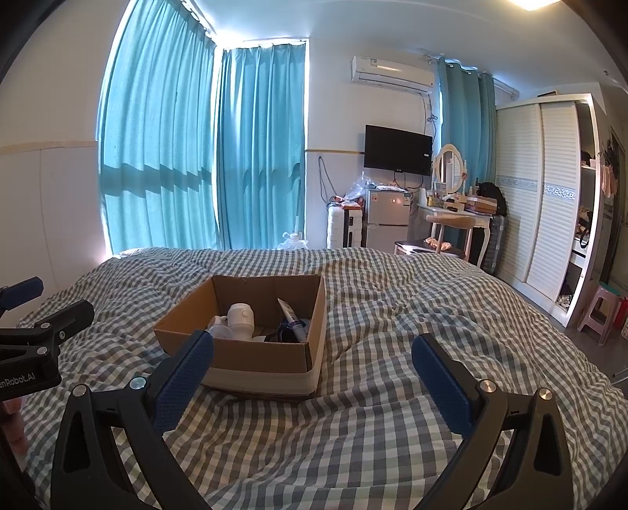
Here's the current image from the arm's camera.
How far does the camera sit from the surface at (230, 184)?
Answer: 2.31 m
Compute the depth of the surface at (433, 220) in camera coordinates.
Answer: 1.41 m
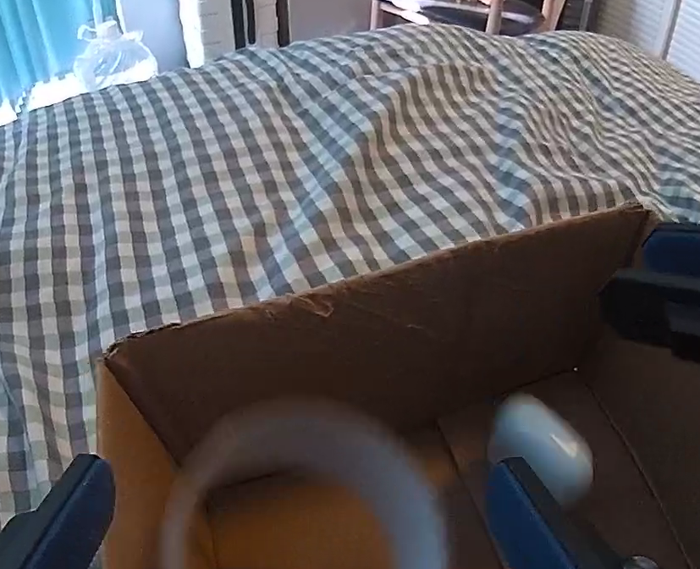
How far does the camera sit from the surface at (671, 109)?
Answer: 0.47 m
Compute the depth of the surface at (181, 26) in camera coordinates.
Answer: 1.84 m
